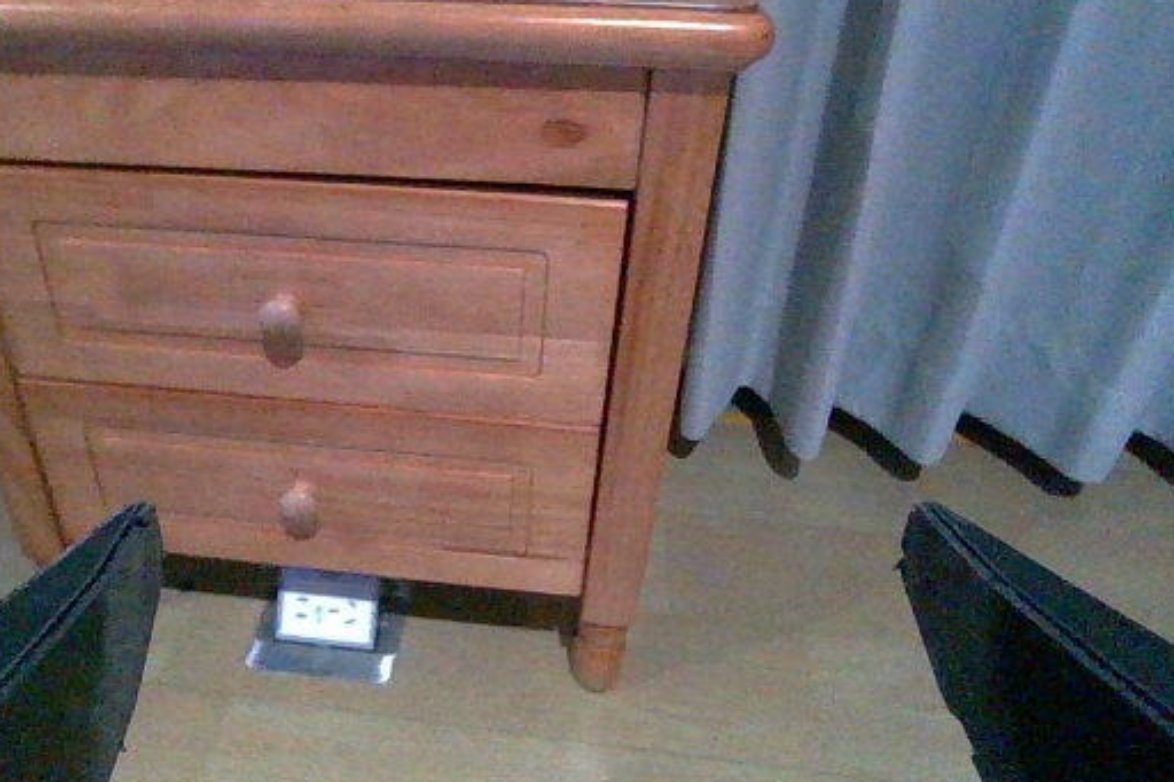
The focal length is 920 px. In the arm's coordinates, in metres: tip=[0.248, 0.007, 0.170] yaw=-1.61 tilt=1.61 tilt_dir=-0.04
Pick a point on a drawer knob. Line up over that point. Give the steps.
Drawer knob: pixel (280, 319)
Where the gripper would land: below the picture
Gap right in the picture: about -0.116 m
Gap up in the picture: about 0.395 m
Picture right, in the arm's axes = (cos(yaw), sin(yaw)) = (cos(-1.61), sin(-1.61)) = (-0.039, -0.999)
Picture up, in the arm's axes = (-sin(yaw), cos(yaw)) = (0.999, -0.039)
Move = gap right * picture right + gap up * picture up = -0.116 * (-0.039, -0.999) + 0.395 * (0.999, -0.039) = (0.399, 0.100) m
New position = tip + move = (0.248, 0.007) + (0.399, 0.100) = (0.647, 0.107) m
Length of the move = sqrt(0.399^2 + 0.100^2) = 0.411 m
Lined up before the move (within 0.02 m)? 0.411 >= 0.02, so no
